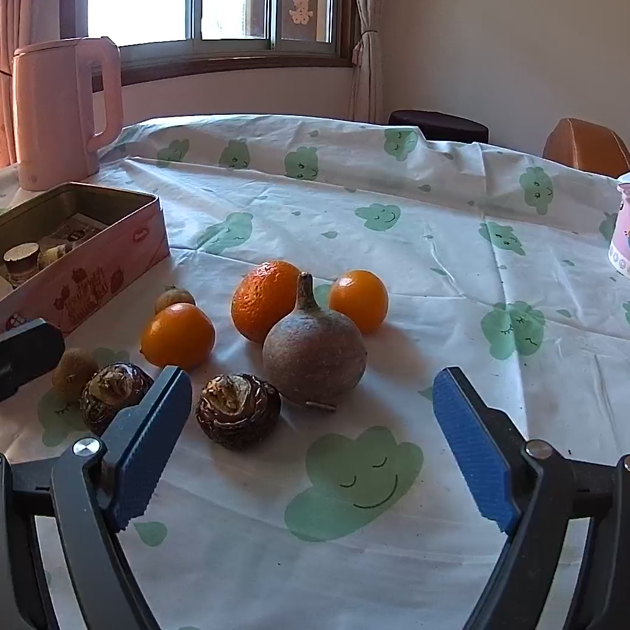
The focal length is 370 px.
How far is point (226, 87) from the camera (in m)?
1.49
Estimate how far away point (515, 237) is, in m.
0.33
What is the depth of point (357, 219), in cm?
35.6
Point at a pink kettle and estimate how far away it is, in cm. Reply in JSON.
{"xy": [57, 138], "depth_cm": 41.1}
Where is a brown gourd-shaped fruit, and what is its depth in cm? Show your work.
Location: (313, 355)
Opposite edges: (290, 400), (337, 312)
Apparent size = √((337 - 290)² + (400 - 312)²) = 100 px
True size ≈ 4.5 cm
Depth = focal length · true size / apparent size = 370 · 4.5 / 100 = 16.6 cm
